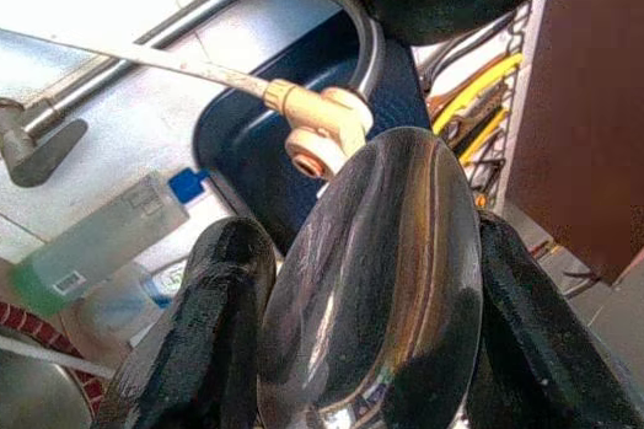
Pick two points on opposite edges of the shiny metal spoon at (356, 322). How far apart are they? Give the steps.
Actual size ≈ 3.4 cm
Opposite edges: (266, 320), (481, 327)
Size in pixels = √((481 - 266)² + (327 - 320)²) = 215 px
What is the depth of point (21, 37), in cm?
35.9
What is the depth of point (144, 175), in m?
0.51
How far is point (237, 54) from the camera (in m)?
0.48
